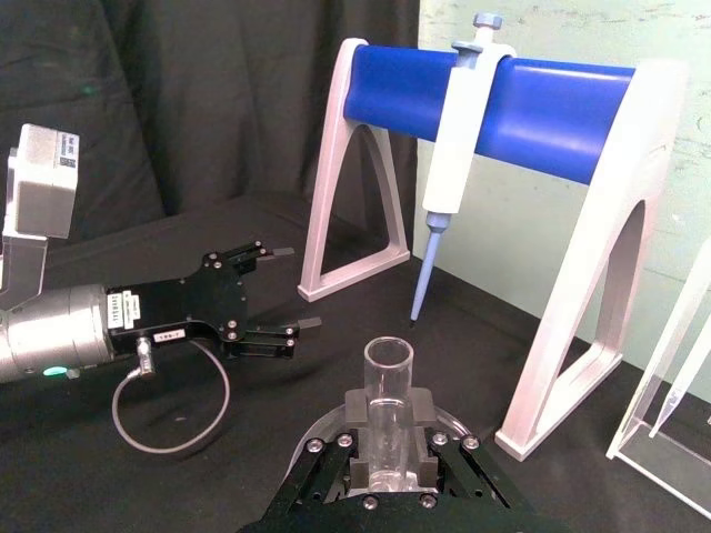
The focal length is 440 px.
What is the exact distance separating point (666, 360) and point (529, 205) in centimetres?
51.8

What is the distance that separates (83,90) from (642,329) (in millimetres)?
897

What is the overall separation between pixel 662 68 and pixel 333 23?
598 millimetres

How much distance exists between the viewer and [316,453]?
0.132 meters

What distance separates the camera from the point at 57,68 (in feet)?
1.793

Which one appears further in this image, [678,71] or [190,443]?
[190,443]

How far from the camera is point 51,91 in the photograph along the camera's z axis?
554 millimetres

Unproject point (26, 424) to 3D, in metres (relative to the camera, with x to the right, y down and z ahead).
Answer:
(-0.279, 0.134, 0.368)

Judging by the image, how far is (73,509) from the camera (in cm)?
30.7

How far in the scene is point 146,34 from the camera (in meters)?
0.602

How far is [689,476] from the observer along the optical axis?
12.36 inches

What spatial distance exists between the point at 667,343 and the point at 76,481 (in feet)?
1.394

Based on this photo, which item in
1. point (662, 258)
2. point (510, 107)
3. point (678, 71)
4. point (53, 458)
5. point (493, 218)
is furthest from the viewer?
point (493, 218)

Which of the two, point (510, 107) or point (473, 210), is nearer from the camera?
point (510, 107)

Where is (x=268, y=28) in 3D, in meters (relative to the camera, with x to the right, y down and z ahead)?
(-0.134, -0.373, 0.676)

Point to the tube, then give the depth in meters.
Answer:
[389,405], 0.144 meters

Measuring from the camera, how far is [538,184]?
74.6 cm

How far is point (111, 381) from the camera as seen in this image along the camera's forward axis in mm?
409
